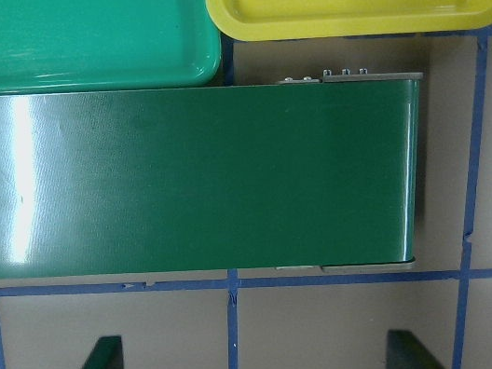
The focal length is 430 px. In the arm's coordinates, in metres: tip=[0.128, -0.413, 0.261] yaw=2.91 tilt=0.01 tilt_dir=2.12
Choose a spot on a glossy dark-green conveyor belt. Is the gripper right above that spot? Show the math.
Glossy dark-green conveyor belt: pixel (219, 177)
Spot straight below the gripper: (232, 227)
Gap right in the picture ≈ -0.010 m
Gap up in the picture ≈ 0.042 m
Picture right, in the arm's axes = (cos(yaw), sin(yaw)) = (cos(2.91), sin(2.91)) = (-0.973, 0.230)
Picture up, in the arm's axes = (-sin(yaw), cos(yaw)) = (-0.230, -0.973)
Move = gap right × picture right + gap up × picture up = -0.010 × (-0.973, 0.230) + 0.042 × (-0.230, -0.973) = (0.000, -0.043) m
Target = tip + move = (0.128, -0.413) + (0.000, -0.043) = (0.128, -0.456) m
Distance to move = √(0.000² + (-0.043)²) = 0.043 m
Lined up (within 0.02 m)? 0.043 ≥ 0.02, so no
